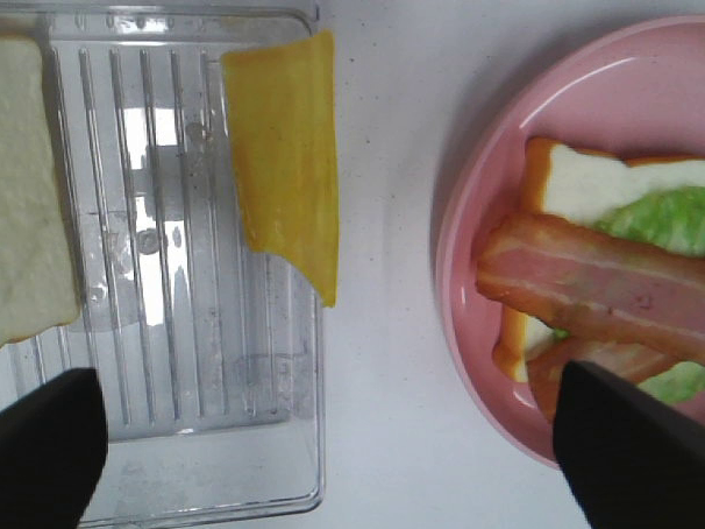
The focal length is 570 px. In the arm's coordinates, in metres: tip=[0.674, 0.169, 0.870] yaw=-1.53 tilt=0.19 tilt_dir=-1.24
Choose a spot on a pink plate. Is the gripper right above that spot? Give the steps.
Pink plate: at (626, 96)
Spot straight below the gripper: (271, 243)
Error right in the image: about 0.159 m
Error up in the image: about 0.059 m
Image right, in the arm's axes = (cos(yaw), sin(yaw)) = (cos(-1.53), sin(-1.53)) = (0.041, -0.999)
Image up, in the arm's axes = (-sin(yaw), cos(yaw)) = (0.999, 0.041)
Move = error right * image right + error up * image up = 0.159 * (0.041, -0.999) + 0.059 * (0.999, 0.041) = (0.065, -0.156) m
Goal = tip + move = (0.674, 0.169) + (0.065, -0.156) = (0.739, 0.013) m
Length of the move = sqrt(0.065^2 + (-0.156)^2) = 0.169 m
Lined up (within 0.02 m)? 0.169 >= 0.02, so no
